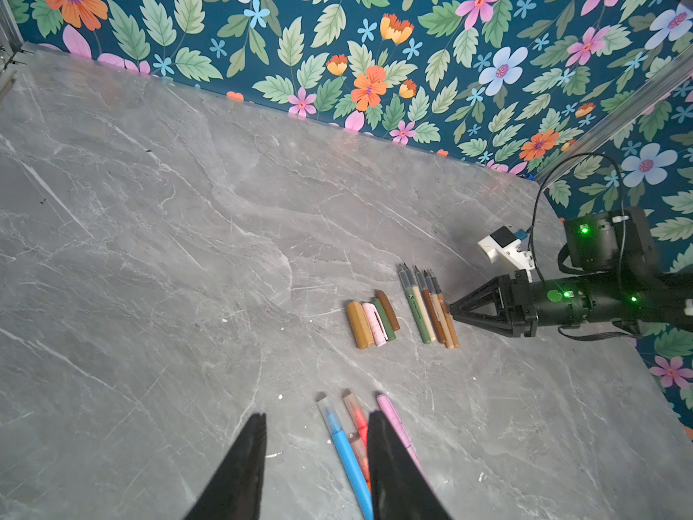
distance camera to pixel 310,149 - 54.9cm.
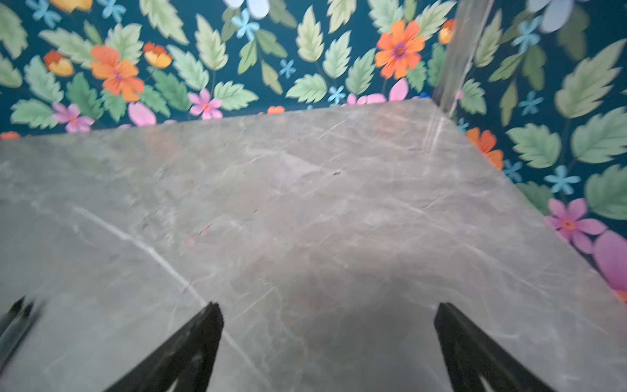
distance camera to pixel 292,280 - 20.0cm.
